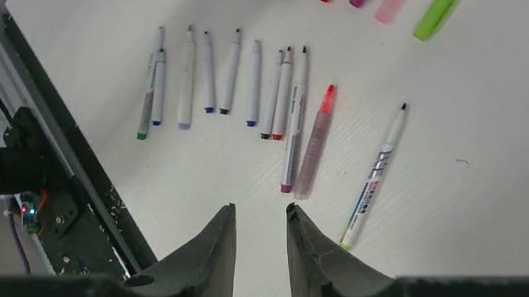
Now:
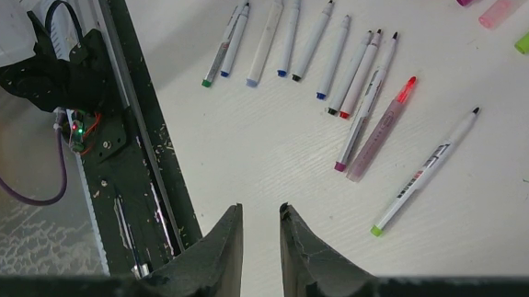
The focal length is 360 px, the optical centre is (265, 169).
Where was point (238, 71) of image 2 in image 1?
[168, 117]
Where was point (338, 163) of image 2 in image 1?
[283, 185]
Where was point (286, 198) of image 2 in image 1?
[244, 229]
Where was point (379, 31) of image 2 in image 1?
[289, 49]
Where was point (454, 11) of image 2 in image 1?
[351, 14]
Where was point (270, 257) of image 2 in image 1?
[243, 294]
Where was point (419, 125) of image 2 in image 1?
[348, 130]
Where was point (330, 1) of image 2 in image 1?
[237, 30]
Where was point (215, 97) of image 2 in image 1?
[153, 147]
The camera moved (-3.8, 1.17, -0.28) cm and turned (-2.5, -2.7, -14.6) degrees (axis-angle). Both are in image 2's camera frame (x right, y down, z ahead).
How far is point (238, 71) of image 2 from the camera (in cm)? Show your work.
Same point in image 1: (168, 117)
Lens distortion: small
Without the rotation = (168, 117) rotated by (2.5, 2.7, 14.6) degrees = (203, 81)
Parallax in x = 203 − 238 = -35 px
Pixels from centre = 203 − 265 = -62 px
Depth = (focal length × move right − pixels from centre × move ahead) ÷ parallax = (360 × (-3.8) − (-62) × (-0.28)) ÷ (-35) = (-1368 − 17.36) ÷ (-35) = -1385.36 ÷ (-35) = 39.6 cm
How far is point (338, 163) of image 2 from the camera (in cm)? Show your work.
Same point in image 1: (283, 185)
Lens distortion: small
Without the rotation = (283, 185) rotated by (2.5, 2.7, 14.6) degrees = (297, 176)
Parallax in x = 297 − 338 = -41 px
Pixels from centre = 297 − 265 = 32 px
Depth = (focal length × move right − pixels from centre × move ahead) ÷ parallax = (360 × (-3.8) − 32 × (-0.28)) ÷ (-41) = (-1368 − (-8.96)) ÷ (-41) = -1359.04 ÷ (-41) = 33.1 cm
